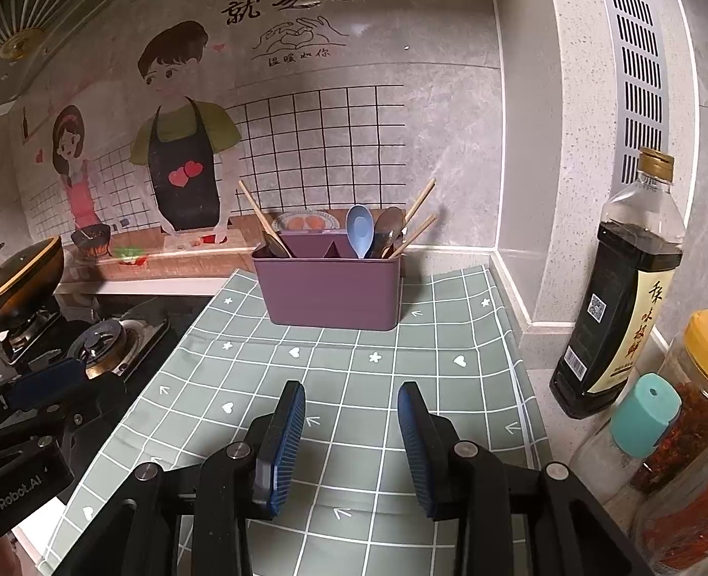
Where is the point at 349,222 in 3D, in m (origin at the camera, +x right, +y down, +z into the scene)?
(-0.006, -0.081, 0.385)

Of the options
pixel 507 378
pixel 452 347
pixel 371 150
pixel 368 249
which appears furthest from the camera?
pixel 371 150

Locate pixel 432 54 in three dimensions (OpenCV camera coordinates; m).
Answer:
(0.110, -0.329, 0.343)

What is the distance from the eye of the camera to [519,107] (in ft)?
1.015

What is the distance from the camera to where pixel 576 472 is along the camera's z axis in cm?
18.6

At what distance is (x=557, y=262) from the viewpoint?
0.888ft

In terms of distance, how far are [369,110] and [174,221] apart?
426 millimetres

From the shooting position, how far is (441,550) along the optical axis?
0.168 m

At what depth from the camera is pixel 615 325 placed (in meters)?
0.194

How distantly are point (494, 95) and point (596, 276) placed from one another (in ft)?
0.986

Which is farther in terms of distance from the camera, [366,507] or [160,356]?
[160,356]

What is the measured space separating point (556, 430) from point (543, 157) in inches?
10.94

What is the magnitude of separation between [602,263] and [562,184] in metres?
0.081

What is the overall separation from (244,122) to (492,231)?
1.415 ft

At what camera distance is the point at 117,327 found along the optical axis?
1.299 feet

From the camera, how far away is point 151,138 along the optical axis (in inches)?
18.24

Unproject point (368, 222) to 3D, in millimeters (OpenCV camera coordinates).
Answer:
(18, -80, 380)

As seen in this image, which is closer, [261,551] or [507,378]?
[261,551]

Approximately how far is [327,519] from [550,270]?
0.310 m

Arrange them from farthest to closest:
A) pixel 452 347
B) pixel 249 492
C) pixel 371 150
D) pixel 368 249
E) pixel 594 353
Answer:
pixel 371 150, pixel 368 249, pixel 452 347, pixel 594 353, pixel 249 492

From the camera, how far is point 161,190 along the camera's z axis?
519mm

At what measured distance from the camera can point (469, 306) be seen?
0.421 meters
